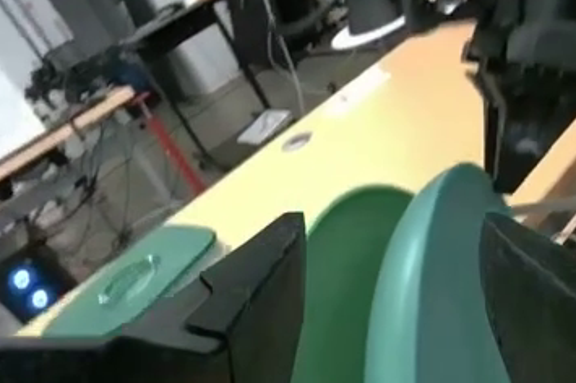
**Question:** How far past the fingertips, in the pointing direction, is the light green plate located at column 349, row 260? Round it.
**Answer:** approx. 17 cm

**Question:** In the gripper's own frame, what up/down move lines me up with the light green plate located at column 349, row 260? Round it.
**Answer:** down by 11 cm

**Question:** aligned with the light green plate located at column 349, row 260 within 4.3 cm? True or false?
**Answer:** false

